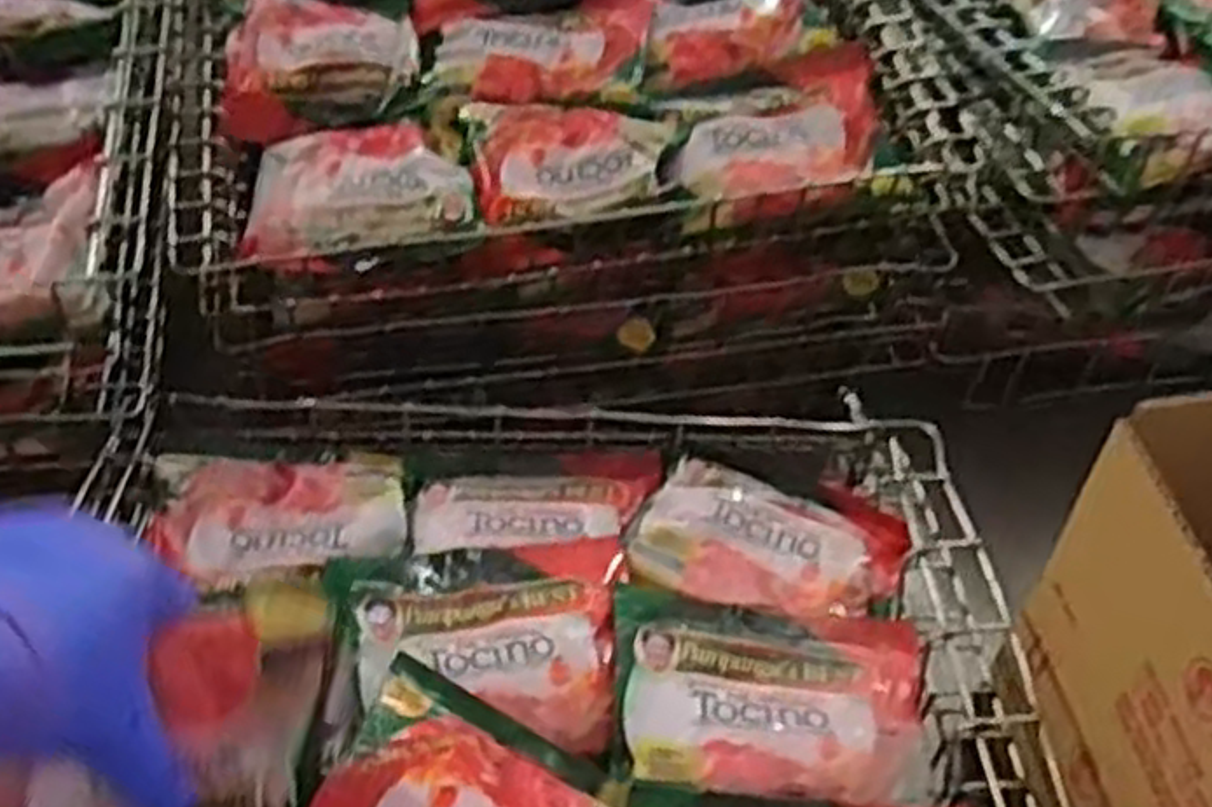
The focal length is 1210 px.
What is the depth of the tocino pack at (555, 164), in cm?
72.0
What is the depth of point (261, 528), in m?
0.631
